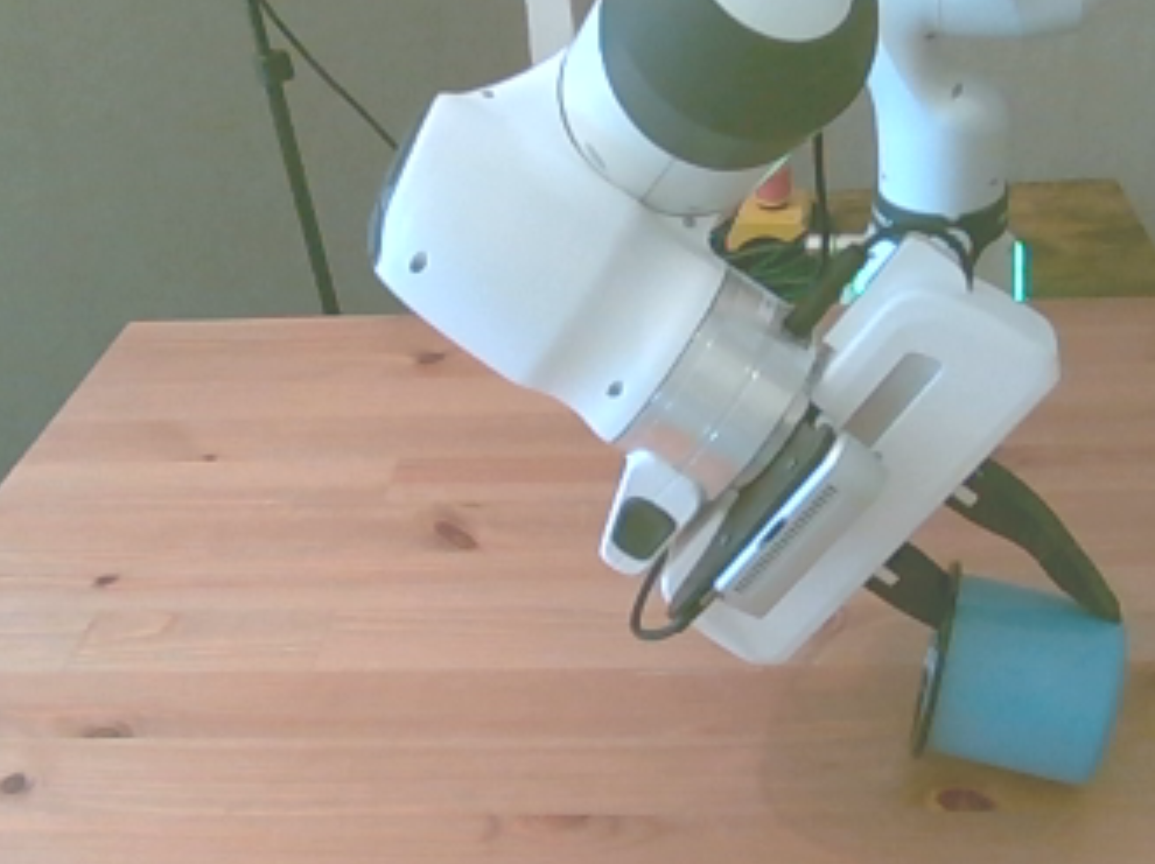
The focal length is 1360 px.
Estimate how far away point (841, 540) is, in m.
0.562
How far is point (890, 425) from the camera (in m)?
0.531
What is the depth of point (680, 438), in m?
0.518
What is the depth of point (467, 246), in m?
0.493
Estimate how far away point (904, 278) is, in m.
0.508
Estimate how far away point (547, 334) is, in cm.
50.3
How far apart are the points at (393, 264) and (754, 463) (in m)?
0.157
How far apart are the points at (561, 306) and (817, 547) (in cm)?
15.2
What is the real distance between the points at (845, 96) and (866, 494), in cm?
16.1
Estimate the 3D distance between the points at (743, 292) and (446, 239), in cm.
11.4
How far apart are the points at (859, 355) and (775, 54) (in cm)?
12.1
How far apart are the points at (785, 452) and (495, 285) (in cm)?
12.9
